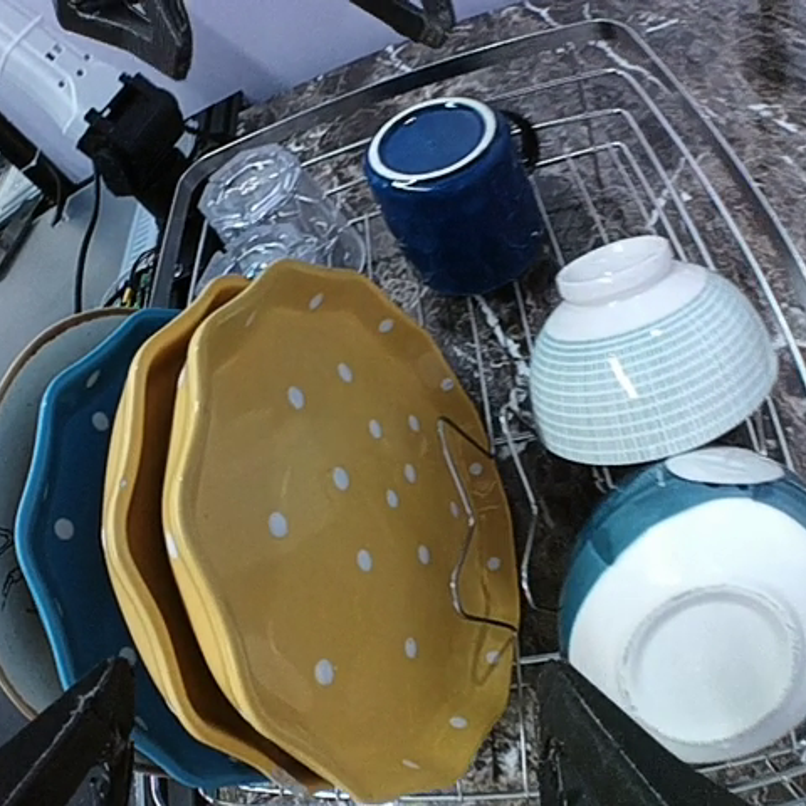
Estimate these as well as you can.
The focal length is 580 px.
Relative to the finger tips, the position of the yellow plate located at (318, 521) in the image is higher.
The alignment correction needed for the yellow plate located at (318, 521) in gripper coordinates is 6 mm to the left and 25 mm down.
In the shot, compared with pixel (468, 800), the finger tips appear higher.
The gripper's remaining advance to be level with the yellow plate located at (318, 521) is 86 mm.
